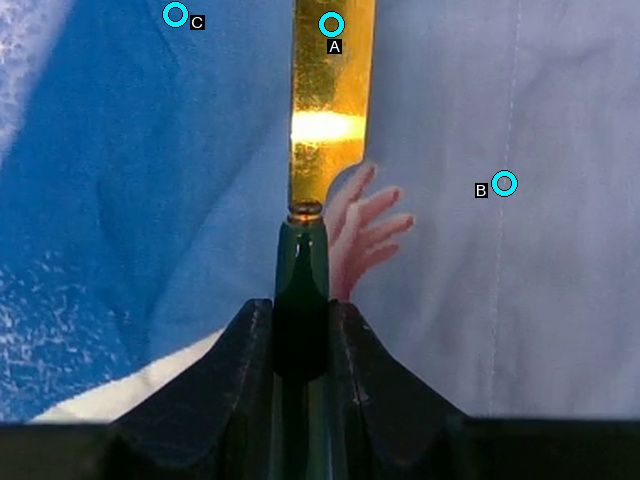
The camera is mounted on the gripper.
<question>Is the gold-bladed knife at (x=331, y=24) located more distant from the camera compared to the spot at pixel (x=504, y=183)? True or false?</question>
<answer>false</answer>
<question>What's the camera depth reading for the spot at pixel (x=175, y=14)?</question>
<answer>151 millimeters</answer>
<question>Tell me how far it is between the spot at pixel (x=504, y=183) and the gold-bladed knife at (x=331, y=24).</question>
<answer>58 millimeters</answer>
